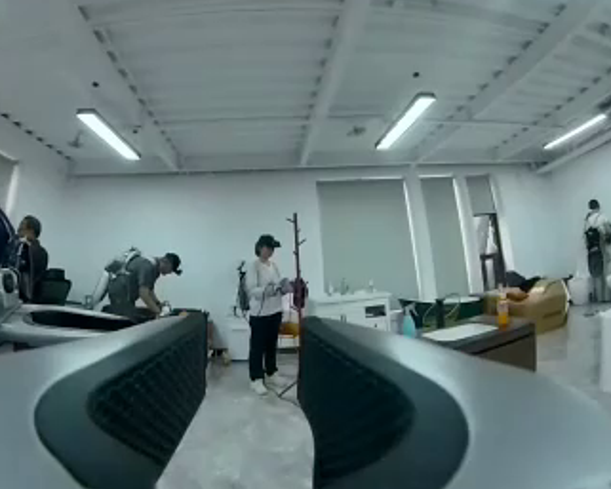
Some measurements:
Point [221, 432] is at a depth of 78.4 in.
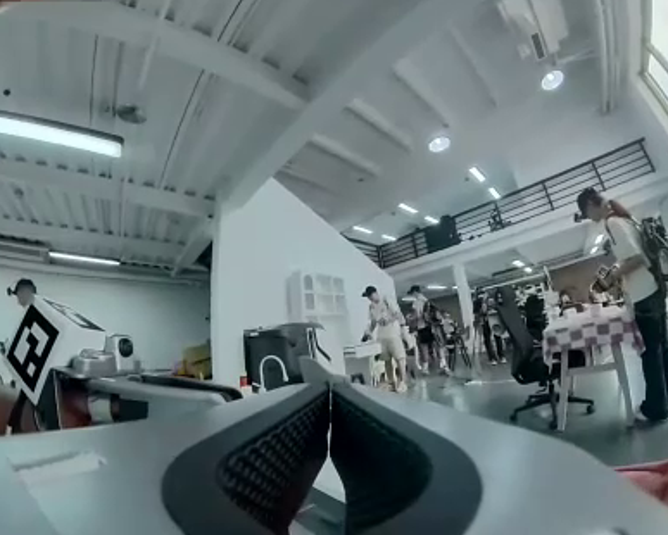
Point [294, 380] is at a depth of 81.5 in.
